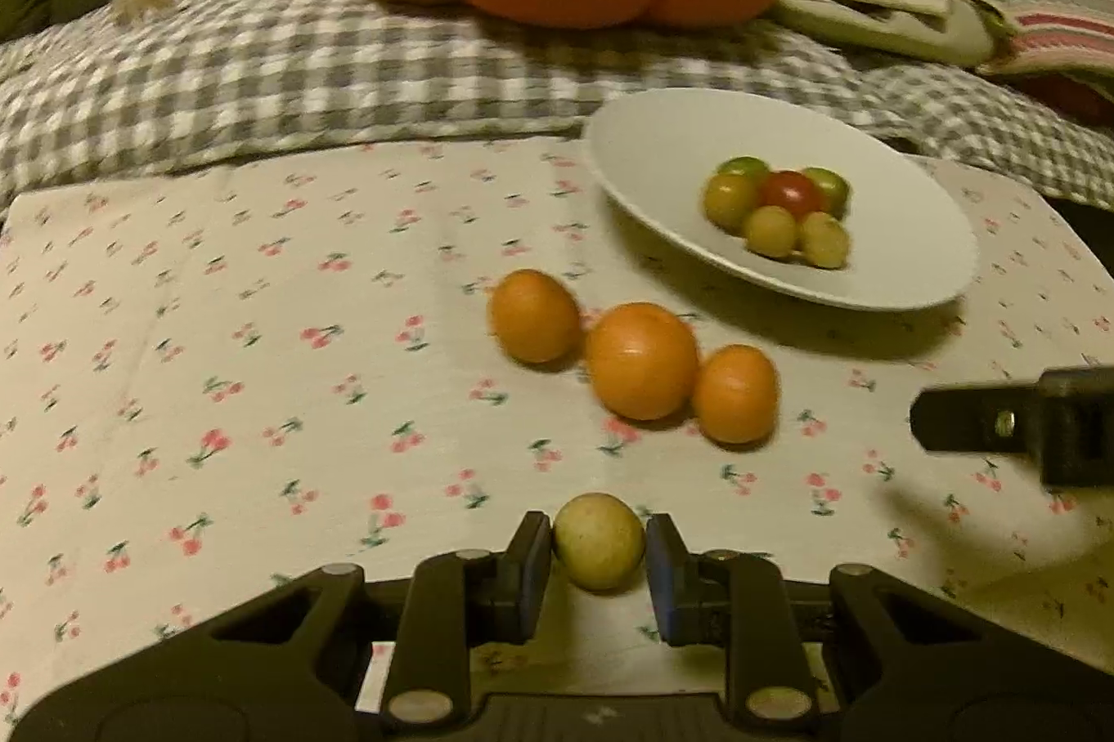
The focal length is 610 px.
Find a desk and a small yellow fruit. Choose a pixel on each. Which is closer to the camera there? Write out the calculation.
Desk: pixel (157, 292), depth ≈ 23.9 cm
Small yellow fruit: pixel (598, 542), depth ≈ 15.3 cm
Depths: 15.3 < 23.9
Closer to the camera: small yellow fruit
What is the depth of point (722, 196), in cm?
29.1
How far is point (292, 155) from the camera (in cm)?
31.9
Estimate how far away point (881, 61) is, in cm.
52.5
